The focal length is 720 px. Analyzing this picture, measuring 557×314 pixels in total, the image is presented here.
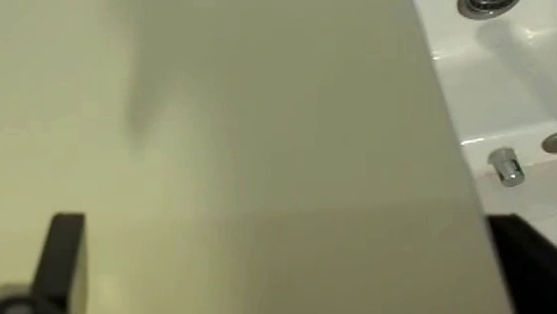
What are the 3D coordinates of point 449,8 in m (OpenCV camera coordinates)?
(0.313, -0.279, 1.438)

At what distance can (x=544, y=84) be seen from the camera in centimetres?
148.3

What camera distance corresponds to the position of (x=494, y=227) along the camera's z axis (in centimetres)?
16.0

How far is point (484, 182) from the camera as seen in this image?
5.117 ft

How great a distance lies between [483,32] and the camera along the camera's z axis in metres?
1.511

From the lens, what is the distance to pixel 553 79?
1.481 m

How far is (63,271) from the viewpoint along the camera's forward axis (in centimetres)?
12.5

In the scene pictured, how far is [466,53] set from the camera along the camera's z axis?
1.519 meters

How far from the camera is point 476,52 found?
59.74 inches

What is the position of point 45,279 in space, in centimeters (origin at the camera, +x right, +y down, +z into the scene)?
(-4.1, 2.2, 12.3)

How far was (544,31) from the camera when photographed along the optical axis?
1.505 metres
